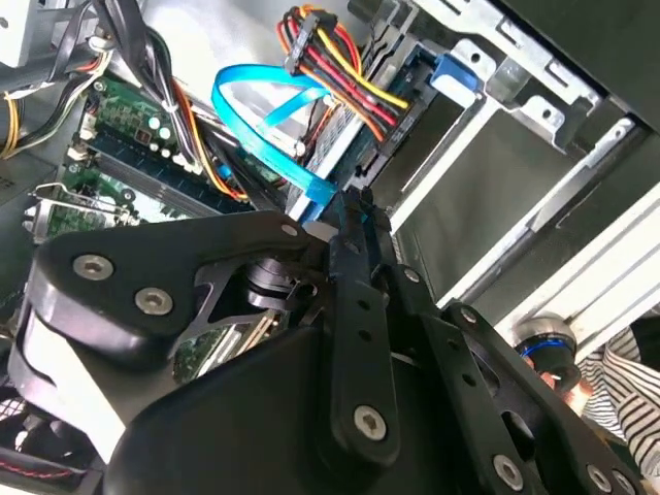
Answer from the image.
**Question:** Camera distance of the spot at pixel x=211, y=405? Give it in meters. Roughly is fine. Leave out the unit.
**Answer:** 0.06

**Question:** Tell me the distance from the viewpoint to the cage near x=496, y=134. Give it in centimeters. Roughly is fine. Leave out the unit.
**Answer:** 26

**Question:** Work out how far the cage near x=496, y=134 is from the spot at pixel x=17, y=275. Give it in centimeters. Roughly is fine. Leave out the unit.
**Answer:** 41

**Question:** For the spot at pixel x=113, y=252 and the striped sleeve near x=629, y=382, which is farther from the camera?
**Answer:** striped sleeve near x=629, y=382

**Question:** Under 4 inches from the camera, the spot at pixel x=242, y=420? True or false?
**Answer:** true

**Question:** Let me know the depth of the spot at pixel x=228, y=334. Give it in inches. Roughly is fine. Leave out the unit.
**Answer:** 12

